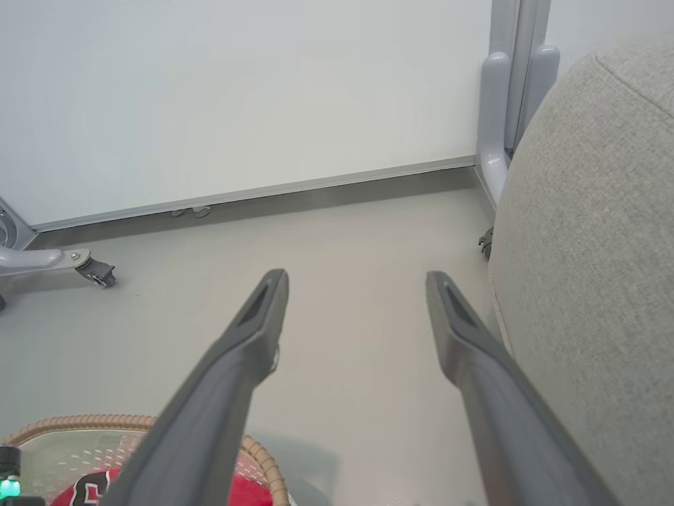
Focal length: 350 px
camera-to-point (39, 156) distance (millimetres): 617
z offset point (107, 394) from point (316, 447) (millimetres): 111
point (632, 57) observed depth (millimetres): 179
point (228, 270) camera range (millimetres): 619
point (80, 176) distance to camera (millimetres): 645
